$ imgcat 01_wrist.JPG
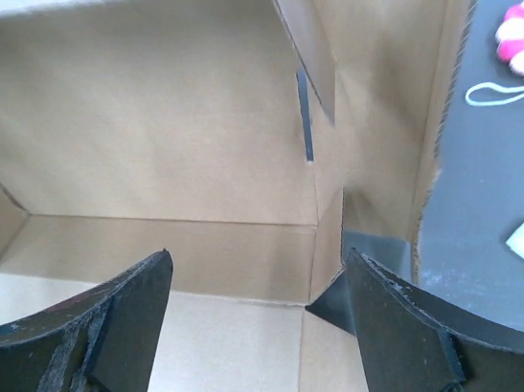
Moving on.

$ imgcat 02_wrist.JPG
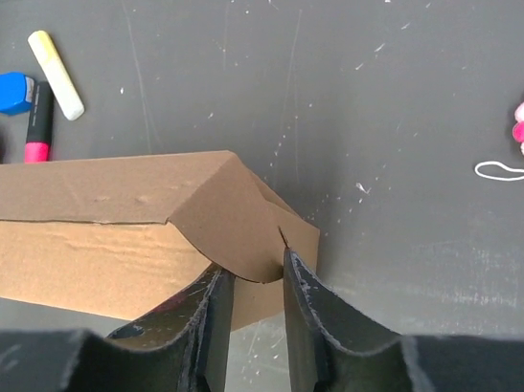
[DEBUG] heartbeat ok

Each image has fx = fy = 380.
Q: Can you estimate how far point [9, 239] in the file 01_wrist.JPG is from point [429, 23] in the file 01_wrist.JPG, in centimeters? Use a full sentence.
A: As the crow flies, point [429, 23] in the file 01_wrist.JPG to point [9, 239] in the file 01_wrist.JPG is 35.2 cm.
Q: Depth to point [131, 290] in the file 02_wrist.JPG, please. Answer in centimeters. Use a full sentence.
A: Along the camera's viewing axis, point [131, 290] in the file 02_wrist.JPG is 15.9 cm out.
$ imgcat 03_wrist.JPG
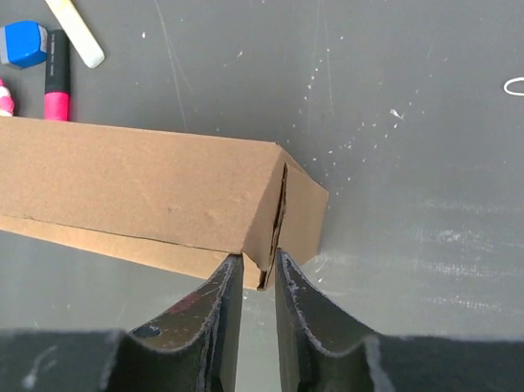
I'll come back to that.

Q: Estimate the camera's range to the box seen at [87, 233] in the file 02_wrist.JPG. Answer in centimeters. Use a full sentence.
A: The box seen at [87, 233] in the file 02_wrist.JPG sits 16.8 cm from the camera.
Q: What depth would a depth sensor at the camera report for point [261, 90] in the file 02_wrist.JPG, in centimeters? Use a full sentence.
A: Point [261, 90] in the file 02_wrist.JPG sits 35.4 cm from the camera.
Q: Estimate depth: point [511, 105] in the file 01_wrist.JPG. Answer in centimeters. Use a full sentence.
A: Point [511, 105] in the file 01_wrist.JPG has a depth from the camera of 25.6 cm.
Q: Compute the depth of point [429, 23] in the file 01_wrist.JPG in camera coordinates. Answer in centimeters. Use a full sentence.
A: The range from the camera to point [429, 23] in the file 01_wrist.JPG is 14.5 cm.
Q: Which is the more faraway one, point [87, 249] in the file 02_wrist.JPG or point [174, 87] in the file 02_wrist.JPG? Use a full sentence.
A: Between point [87, 249] in the file 02_wrist.JPG and point [174, 87] in the file 02_wrist.JPG, the one lying at greater depth is point [174, 87] in the file 02_wrist.JPG.
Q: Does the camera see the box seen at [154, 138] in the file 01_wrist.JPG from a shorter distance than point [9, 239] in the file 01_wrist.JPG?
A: yep
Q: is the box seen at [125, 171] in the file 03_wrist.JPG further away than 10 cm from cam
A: yep
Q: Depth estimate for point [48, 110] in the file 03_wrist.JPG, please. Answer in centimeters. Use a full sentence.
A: From where the picture was taken, point [48, 110] in the file 03_wrist.JPG is about 41.3 cm away.
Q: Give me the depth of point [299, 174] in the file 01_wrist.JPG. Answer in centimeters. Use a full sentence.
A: Seen from the camera, point [299, 174] in the file 01_wrist.JPG lies at a depth of 23.3 cm.
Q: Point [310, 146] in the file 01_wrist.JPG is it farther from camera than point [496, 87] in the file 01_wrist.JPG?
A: nope
